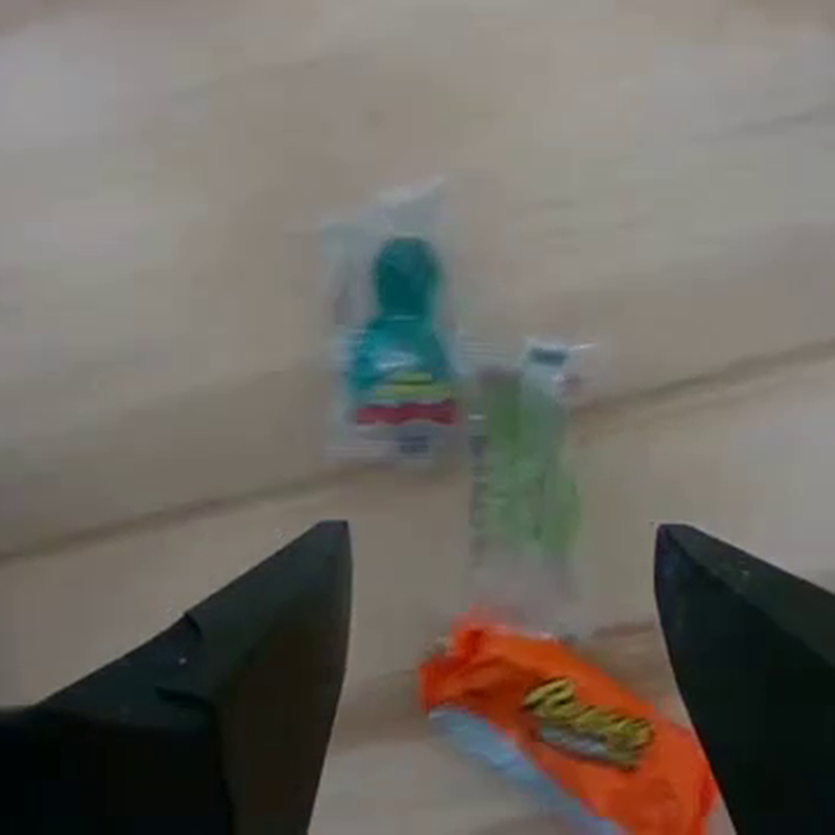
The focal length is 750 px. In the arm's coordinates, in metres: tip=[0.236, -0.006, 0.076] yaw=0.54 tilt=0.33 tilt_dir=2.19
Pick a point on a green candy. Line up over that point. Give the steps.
Green candy: pixel (527, 474)
Spot straight below the gripper: (487, 491)
Gap right in the picture ≈ 0.010 m
Gap up in the picture ≈ 0.005 m
Picture right, in the arm's axes = (cos(yaw), sin(yaw)) = (cos(0.54), sin(0.54)) = (0.858, 0.514)
Picture up, in the arm's axes = (-sin(yaw), cos(yaw)) = (-0.514, 0.858)
Move = gap right * picture right + gap up * picture up = 0.010 * (0.858, 0.514) + 0.005 * (-0.514, 0.858) = (0.006, 0.009) m
New position = tip + move = (0.236, -0.006) + (0.006, 0.009) = (0.242, 0.003) m
Distance to move = sqrt(0.006^2 + 0.009^2) = 0.011 m
Lined up before the move (within 0.02 m)? 0.011 < 0.02, so yes
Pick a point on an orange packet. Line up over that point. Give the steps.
Orange packet: pixel (567, 731)
Spot straight below the gripper: (487, 491)
Gap right in the picture ≈ 0.019 m
Gap up in the picture ≈ -0.057 m
Picture right, in the arm's axes = (cos(yaw), sin(yaw)) = (cos(0.54), sin(0.54)) = (0.858, 0.514)
Picture up, in the arm's axes = (-sin(yaw), cos(yaw)) = (-0.514, 0.858)
Move = gap right * picture right + gap up * picture up = 0.019 * (0.858, 0.514) + (-0.057) * (-0.514, 0.858) = (0.046, -0.039) m
New position = tip + move = (0.236, -0.006) + (0.046, -0.039) = (0.282, -0.045) m
Distance to move = sqrt(0.046^2 + (-0.039)^2) = 0.060 m
Lined up before the move (within 0.02 m)? 0.060 >= 0.02, so no
